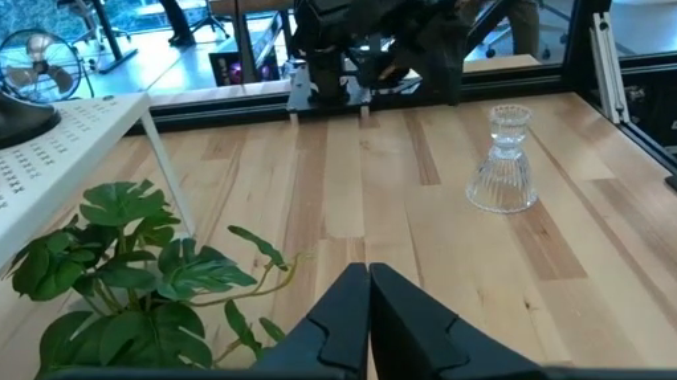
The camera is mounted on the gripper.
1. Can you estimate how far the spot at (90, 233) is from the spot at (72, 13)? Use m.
About 5.255 m.
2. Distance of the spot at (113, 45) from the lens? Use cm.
It's roughly 458.6 cm from the lens.
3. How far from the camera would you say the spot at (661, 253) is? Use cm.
The spot at (661, 253) sits about 37.2 cm away.
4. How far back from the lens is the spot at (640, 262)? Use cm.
I'd say 36.6 cm.
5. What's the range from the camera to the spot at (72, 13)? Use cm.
I'd estimate 443.4 cm.
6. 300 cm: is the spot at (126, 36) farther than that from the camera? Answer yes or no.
Yes
